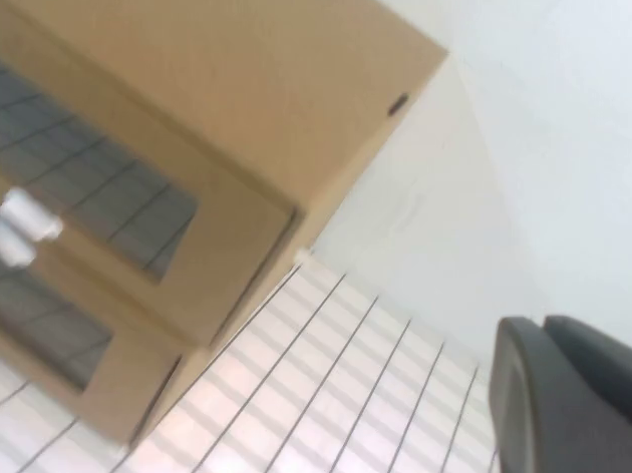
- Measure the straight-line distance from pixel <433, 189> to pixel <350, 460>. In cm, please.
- roughly 28.8 cm
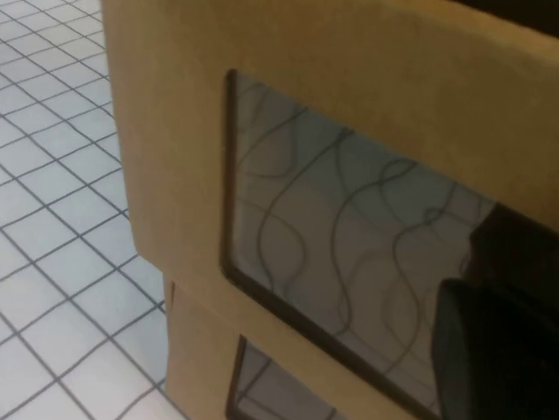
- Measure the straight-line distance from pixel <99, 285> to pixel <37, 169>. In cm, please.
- roughly 15.9 cm
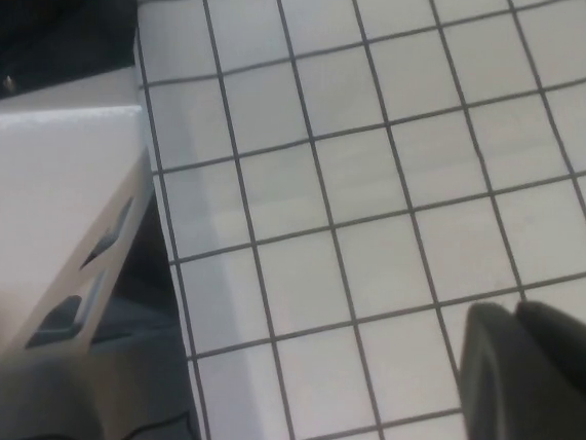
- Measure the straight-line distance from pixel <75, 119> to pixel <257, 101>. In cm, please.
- roughly 9.5 cm
